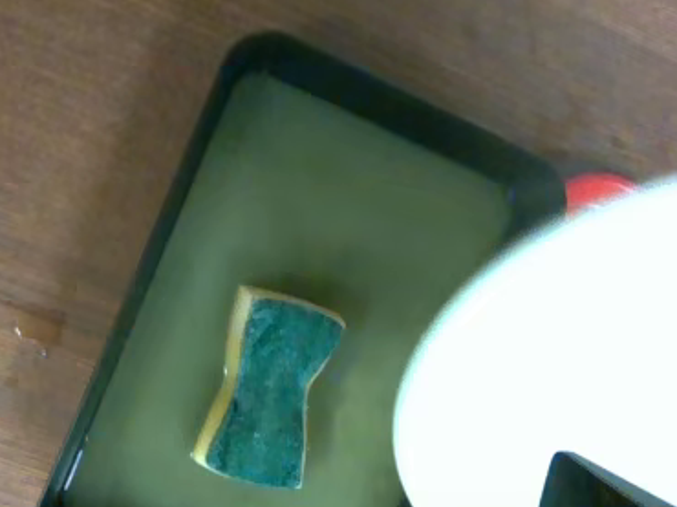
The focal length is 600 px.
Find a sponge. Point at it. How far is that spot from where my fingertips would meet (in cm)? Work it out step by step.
Where the fingertips would meet: at (248, 489), depth ~ 9.5 cm
Sponge: at (269, 390), depth ~ 29.0 cm
Ahead = object depth - fingertip depth = 29.0 - 9.5 = 19.5 cm
Right of the fingertips ~ 0.9 cm
Down from the fingertips ~ 2.0 cm
Total distance = sqrt(ahead**2 + right**2 + down**2) = sqrt(19.5**2 + 0.9**2 + 2.0**2) = 19.6 cm
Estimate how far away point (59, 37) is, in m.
0.305
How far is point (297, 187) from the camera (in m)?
0.318
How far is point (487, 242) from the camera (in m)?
0.333
